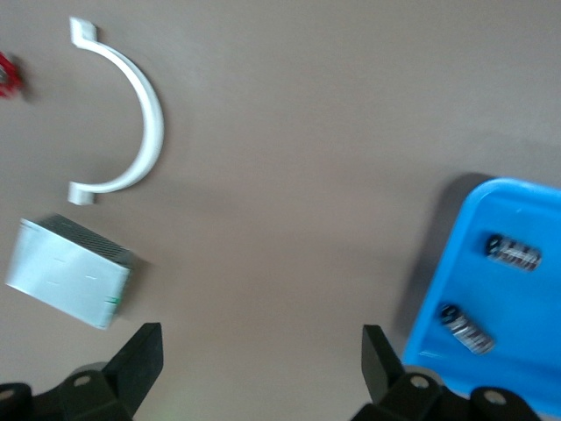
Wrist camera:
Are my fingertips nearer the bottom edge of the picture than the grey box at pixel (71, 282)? yes
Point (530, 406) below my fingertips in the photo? yes
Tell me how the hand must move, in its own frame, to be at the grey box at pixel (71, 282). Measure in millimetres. left by 248, down by 43, forward by 242
